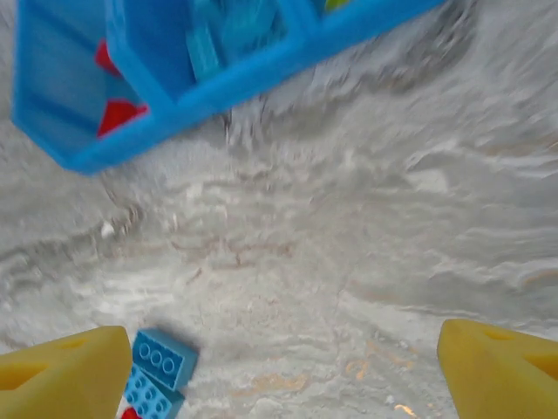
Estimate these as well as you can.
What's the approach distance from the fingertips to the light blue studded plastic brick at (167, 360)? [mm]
Something like 155 mm.
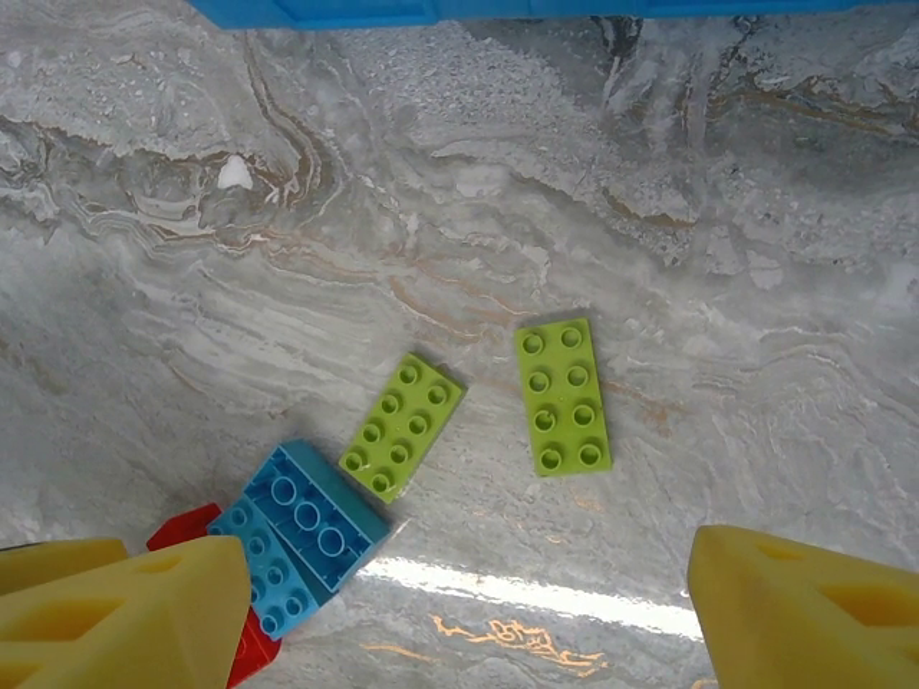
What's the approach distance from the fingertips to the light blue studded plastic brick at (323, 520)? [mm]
Something like 124 mm.
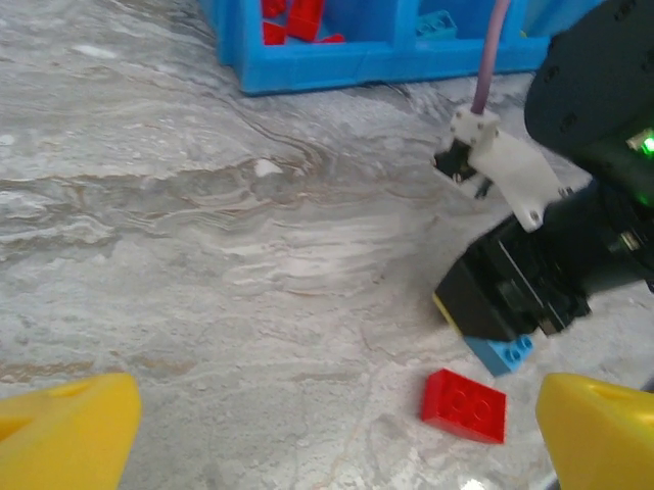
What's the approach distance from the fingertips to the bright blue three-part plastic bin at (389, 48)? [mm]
Something like 339 mm.
